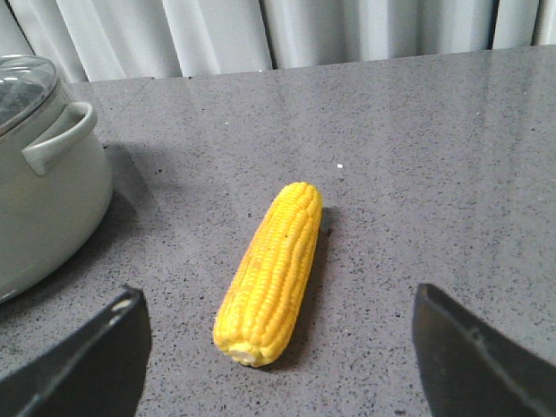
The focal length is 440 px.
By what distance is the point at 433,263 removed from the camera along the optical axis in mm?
333

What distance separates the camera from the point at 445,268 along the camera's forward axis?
0.327 m

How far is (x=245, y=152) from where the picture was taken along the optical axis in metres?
0.498

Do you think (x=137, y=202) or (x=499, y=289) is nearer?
(x=499, y=289)

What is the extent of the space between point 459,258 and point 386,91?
0.913 feet

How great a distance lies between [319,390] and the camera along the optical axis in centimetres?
27.6

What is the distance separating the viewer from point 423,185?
15.75 inches

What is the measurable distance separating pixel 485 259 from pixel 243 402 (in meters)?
0.201

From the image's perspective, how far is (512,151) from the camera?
16.25 inches

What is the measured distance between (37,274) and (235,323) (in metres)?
0.199

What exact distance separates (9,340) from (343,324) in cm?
26.2

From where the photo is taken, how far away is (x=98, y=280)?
385 mm

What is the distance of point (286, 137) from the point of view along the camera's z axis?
507 millimetres

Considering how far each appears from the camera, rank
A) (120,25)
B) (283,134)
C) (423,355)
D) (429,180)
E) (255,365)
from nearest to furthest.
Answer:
(423,355) < (255,365) < (429,180) < (283,134) < (120,25)

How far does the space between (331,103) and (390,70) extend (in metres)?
0.106

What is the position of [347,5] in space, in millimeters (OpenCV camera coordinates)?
(97, -281, 604)

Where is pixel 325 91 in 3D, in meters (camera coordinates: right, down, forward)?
(0.063, -0.154, 0.575)

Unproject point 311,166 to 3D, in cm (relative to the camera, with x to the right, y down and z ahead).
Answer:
(3.4, -4.3, 45.4)

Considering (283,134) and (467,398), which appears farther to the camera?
(283,134)

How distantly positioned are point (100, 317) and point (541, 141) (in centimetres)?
44.1

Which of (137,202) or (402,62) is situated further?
(402,62)

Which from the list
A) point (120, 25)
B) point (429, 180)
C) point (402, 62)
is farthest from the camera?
point (120, 25)

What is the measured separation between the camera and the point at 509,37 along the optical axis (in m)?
0.563
